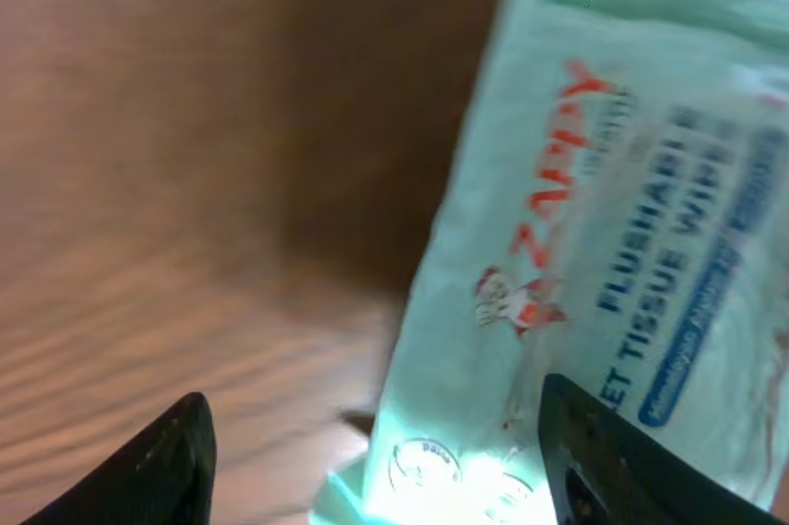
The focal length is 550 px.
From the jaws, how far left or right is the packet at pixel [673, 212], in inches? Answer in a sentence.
The side offset from the fingertips to the packet at pixel [673, 212] works out to 2.1 in right.
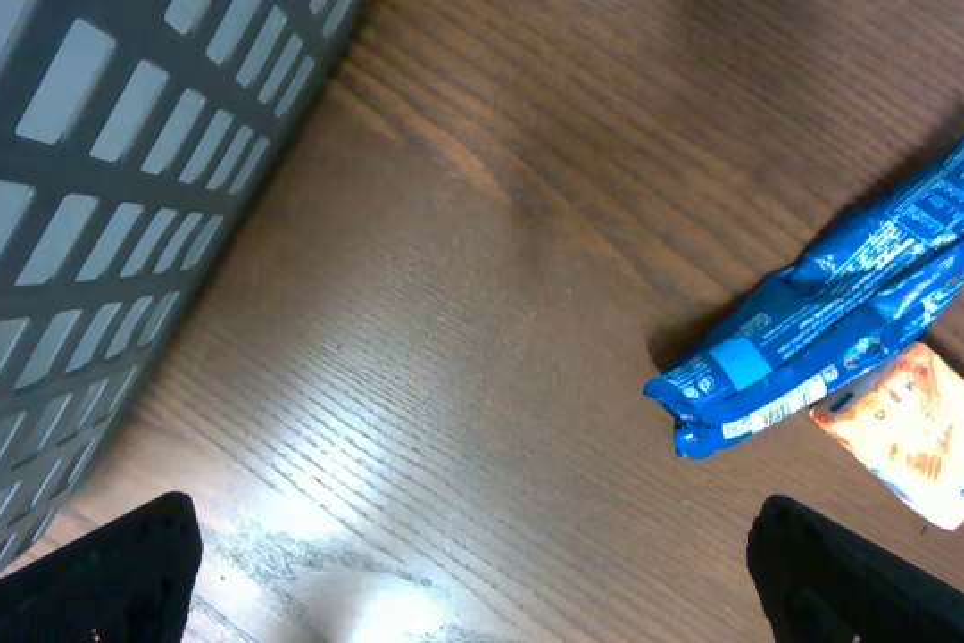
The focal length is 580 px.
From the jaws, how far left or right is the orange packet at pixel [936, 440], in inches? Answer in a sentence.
The side offset from the fingertips to the orange packet at pixel [936, 440] works out to 7.9 in right.
